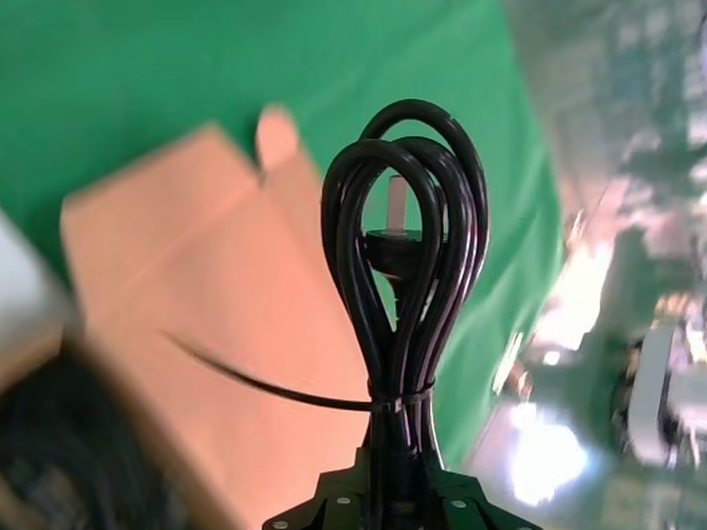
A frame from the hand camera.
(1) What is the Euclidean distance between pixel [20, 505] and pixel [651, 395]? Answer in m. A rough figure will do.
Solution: 3.8 meters.
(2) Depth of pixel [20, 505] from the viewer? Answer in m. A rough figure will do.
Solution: 0.2 meters.
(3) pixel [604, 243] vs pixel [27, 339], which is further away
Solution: Pixel [604, 243].
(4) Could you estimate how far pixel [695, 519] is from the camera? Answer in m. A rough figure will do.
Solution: 3.3 meters.
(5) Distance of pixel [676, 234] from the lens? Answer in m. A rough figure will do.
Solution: 4.6 meters.
